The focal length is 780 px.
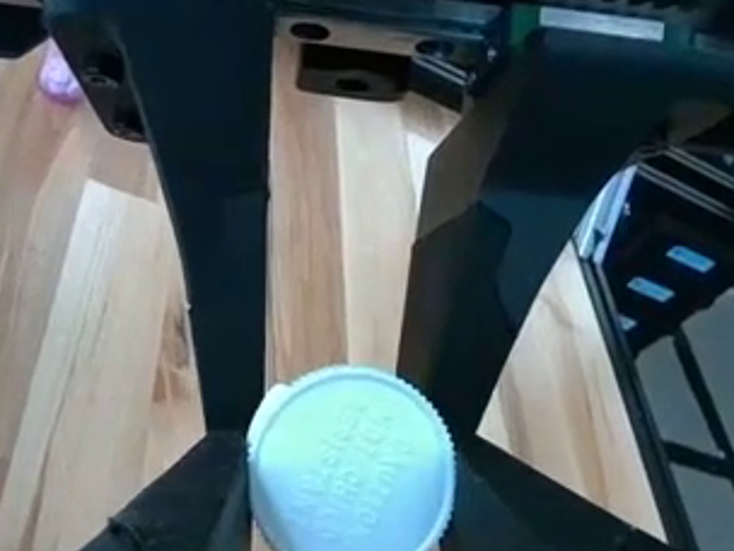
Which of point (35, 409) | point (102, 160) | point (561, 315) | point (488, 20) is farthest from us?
point (561, 315)

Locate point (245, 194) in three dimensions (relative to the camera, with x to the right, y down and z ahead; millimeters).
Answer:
(-17, -11, 108)

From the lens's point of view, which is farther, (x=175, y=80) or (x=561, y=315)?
(x=561, y=315)

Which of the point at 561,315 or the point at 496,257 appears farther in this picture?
the point at 561,315

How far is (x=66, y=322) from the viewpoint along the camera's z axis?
286 millimetres

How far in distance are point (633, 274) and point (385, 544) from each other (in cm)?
64.3

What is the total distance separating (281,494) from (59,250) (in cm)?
24.8

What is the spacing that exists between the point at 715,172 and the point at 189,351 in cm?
54.5

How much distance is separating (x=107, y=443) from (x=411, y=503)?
0.20m

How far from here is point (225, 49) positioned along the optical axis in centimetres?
10.6

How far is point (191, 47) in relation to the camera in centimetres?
10.4

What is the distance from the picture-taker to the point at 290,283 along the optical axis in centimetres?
36.8

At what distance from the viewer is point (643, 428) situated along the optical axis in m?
0.45

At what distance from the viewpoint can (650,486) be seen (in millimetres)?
415

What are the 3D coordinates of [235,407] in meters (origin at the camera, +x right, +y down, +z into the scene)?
(-0.019, 0.019, 0.109)

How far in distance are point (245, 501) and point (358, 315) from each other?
0.957 feet

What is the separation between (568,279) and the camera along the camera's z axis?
50.8 centimetres

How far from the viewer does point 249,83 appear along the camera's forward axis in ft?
0.35

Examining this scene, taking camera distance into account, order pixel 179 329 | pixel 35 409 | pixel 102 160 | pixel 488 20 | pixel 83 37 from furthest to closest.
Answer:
pixel 102 160 > pixel 179 329 > pixel 35 409 > pixel 488 20 > pixel 83 37

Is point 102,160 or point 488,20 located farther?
point 102,160

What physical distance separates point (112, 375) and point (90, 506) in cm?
5.3

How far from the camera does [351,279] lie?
1.291 ft

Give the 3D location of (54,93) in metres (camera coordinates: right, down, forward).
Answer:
(-0.147, -0.086, 0.360)
